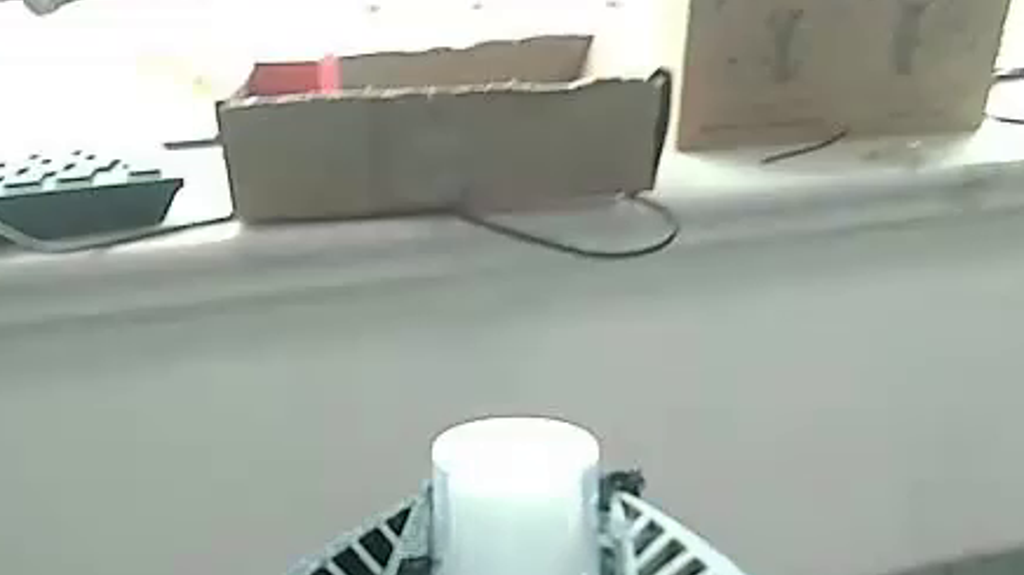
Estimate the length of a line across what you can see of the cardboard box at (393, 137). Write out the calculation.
Real size ≈ 17.7 cm
Edge pixels: (225, 154), (662, 110)
Size in the image = √((662 − 225)² + (154 − 110)²) = 439 px
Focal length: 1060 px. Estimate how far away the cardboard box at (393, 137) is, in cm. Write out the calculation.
Depth = focal length × real size / size in the image = 1060 × 17.7 / 439 = 42.7 cm
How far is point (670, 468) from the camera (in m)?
0.583
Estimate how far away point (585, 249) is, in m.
0.472
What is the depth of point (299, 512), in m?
0.528
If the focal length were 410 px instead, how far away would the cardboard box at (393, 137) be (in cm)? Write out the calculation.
Depth = focal length × real size / size in the image = 410 × 17.7 / 439 = 16.5 cm
